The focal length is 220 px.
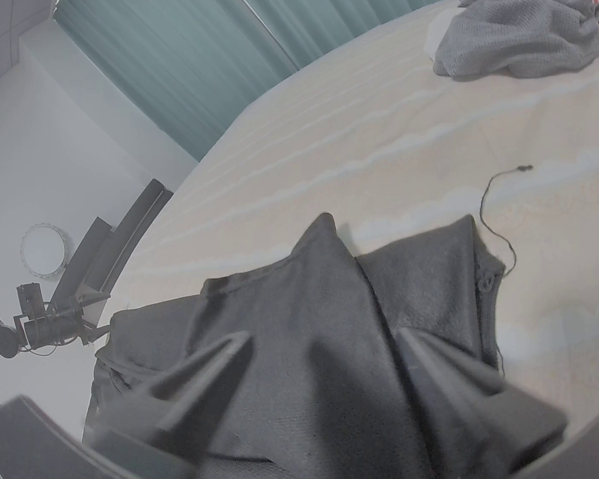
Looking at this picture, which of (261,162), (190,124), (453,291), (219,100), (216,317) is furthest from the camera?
(190,124)

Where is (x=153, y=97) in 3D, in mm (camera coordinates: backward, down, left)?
(-1611, -1285, 1401)

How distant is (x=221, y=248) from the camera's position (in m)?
0.257

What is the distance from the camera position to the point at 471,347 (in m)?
0.065

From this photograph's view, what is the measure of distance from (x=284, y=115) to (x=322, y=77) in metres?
0.187

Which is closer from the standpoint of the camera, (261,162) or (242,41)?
(261,162)

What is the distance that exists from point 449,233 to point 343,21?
1.369 meters

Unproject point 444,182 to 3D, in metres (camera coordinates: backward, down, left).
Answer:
(-0.117, -0.034, -0.090)

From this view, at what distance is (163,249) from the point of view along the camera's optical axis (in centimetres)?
44.1

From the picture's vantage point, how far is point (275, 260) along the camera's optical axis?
0.587ft

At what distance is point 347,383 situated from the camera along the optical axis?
0.292 feet

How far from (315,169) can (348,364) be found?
0.609 ft

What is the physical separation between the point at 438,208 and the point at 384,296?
0.061m

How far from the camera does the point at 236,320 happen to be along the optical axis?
0.527 ft

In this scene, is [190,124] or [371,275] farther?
[190,124]

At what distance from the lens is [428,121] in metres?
0.155

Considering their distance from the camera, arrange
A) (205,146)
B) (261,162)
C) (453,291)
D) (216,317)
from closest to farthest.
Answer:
1. (453,291)
2. (216,317)
3. (261,162)
4. (205,146)

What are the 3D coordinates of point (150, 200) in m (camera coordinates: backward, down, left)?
(-1.946, -0.362, 1.484)

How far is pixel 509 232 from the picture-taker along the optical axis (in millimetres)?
78

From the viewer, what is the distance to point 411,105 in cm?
18.3

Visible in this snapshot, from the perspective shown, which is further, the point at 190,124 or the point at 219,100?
the point at 190,124

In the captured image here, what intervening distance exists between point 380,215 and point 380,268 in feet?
0.138
